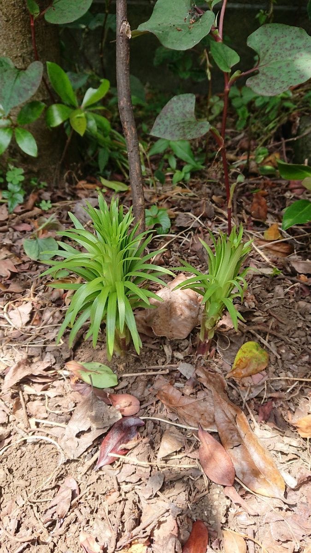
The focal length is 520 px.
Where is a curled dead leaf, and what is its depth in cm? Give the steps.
Location: (171, 312)
Edge pixels: (143, 332), (195, 292)
Size in the image = sqrt((195 - 143)^2 + (332 - 292)^2) = 66 px
Physical size: about 7.4 cm
Distance from the camera = focal length * physical size / size in the image = 520 * 7.4 / 66 = 58.3 cm
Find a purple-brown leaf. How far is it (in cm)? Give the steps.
Location: (214, 459)
Edge pixels: (197, 425), (228, 485)
Size in the image = sqrt((228 - 197)^2 + (485 - 425)^2) = 68 px
Physical size: about 6.4 cm
Distance from the camera = focal length * physical size / size in the image = 520 * 6.4 / 68 = 48.9 cm
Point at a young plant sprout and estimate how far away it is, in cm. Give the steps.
Location: (106, 275)
Edge pixels: (99, 194), (108, 358)
Size in the image = sqrt((108 - 99)^2 + (358 - 194)^2) = 164 px
Physical size: about 16.1 cm
Distance from the camera = focal length * physical size / size in the image = 520 * 16.1 / 164 = 51.0 cm
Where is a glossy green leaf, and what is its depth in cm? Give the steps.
Location: (280, 58)
Edge pixels: (270, 95), (288, 25)
Size in the image = sqrt((288 - 270)^2 + (95 - 25)^2) = 72 px
Physical size: about 7.3 cm
Distance from the camera = focal length * physical size / size in the image = 520 * 7.3 / 72 = 52.7 cm
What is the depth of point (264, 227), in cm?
72.9
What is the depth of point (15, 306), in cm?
63.3
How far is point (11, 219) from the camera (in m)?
0.731
